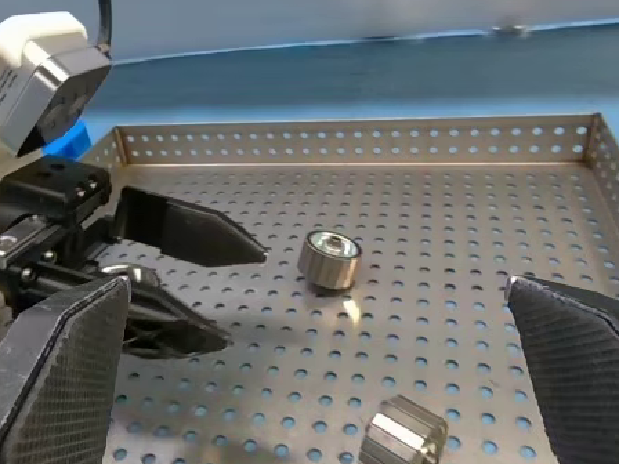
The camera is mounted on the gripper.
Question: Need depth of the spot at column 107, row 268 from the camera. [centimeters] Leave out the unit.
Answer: 36.3

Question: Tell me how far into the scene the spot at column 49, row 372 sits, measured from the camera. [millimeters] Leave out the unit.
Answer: 64

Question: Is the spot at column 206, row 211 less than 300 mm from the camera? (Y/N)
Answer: Y

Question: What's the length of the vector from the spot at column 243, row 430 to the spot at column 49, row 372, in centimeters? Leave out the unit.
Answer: 20.2

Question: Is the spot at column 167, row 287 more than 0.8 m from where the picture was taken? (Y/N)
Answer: N

